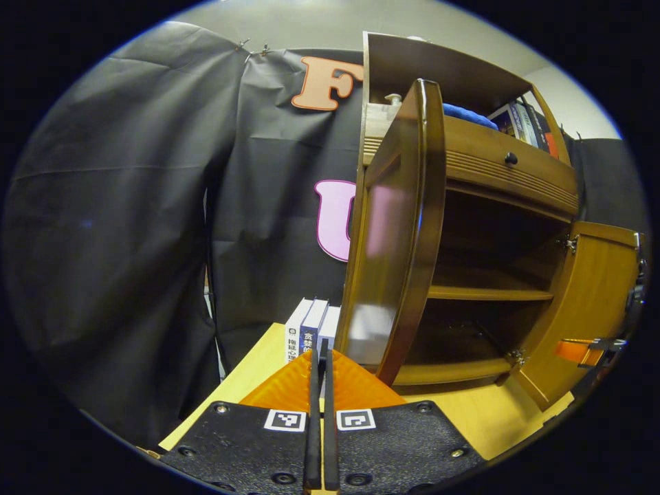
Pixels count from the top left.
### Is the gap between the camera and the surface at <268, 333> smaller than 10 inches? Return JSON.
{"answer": false}

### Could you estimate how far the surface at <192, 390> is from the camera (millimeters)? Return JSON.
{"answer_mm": 499}

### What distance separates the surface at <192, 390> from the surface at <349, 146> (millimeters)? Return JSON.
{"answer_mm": 1123}

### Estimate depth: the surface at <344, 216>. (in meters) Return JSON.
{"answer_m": 0.71}

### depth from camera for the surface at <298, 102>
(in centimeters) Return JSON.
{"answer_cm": 62}

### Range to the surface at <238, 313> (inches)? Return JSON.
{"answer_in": 25}

